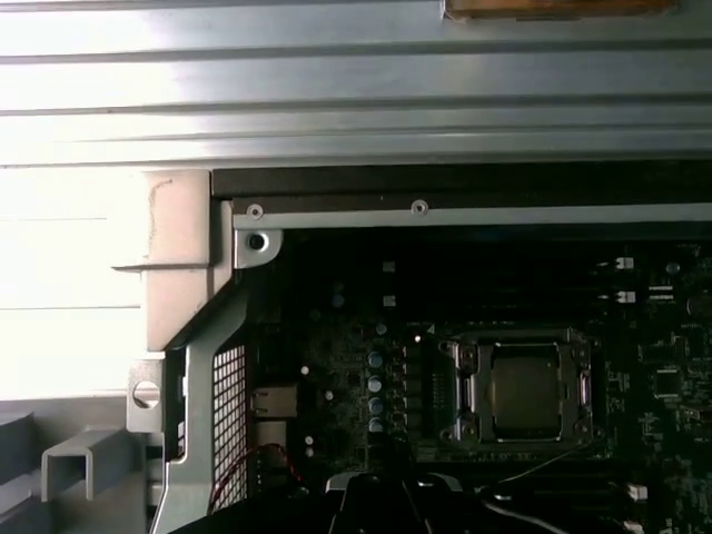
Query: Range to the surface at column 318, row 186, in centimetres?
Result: ~13.3cm
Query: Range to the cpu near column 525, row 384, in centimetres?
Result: ~26.8cm
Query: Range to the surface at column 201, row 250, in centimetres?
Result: ~13.3cm
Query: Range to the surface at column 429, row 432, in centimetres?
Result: ~27.5cm
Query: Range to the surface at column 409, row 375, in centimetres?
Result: ~27.1cm
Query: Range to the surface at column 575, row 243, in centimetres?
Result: ~27.8cm
